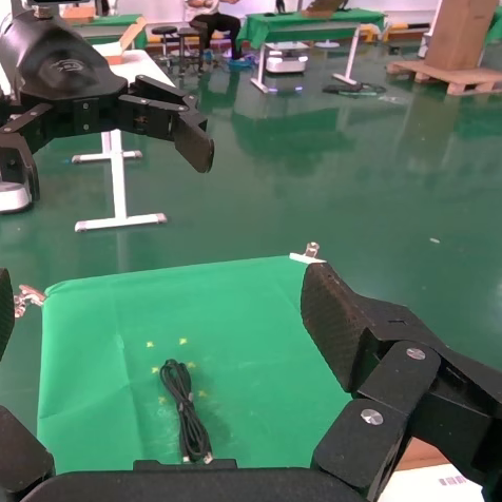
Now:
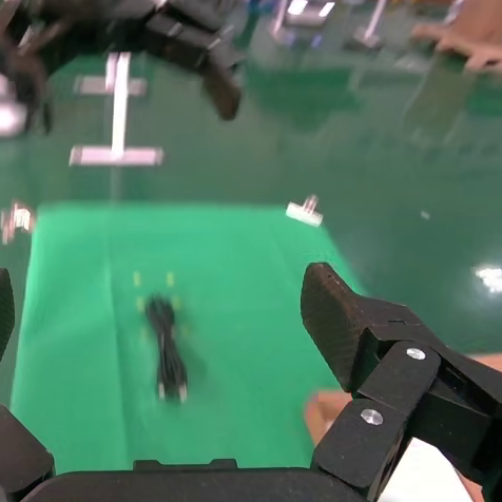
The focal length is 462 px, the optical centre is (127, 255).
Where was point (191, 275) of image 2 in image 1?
[204, 333]
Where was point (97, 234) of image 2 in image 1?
[106, 302]
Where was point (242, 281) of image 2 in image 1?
[255, 333]
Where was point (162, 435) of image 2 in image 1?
out of view
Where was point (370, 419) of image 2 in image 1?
on the gripper
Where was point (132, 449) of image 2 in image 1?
out of view
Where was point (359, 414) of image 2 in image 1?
on the gripper
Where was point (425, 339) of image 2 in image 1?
on the gripper
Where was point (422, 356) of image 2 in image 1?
on the gripper
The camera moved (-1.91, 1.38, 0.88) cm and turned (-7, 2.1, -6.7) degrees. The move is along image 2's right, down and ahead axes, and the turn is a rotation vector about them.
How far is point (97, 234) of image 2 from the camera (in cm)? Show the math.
Match in image 1: (106, 302)
Lens distortion: small
Corrected for the turn = (106, 302) rotated by (7, -2.1, 6.7) degrees = (87, 242)
Shift in x = 87 - 97 = -10 px
Pixels from centre = 87 - 127 = -40 px
Depth = (focal length * move right - pixels from centre * move ahead) / shift = (462 * (-1.91) - (-40) * 0.88) / (-10) = (-882.42 - (-35.2)) / (-10) = -847.22 / (-10) = 84.7 cm
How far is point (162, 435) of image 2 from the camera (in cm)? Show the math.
Match in image 1: out of view, so can't triangulate
Depth ~ 57.5 cm
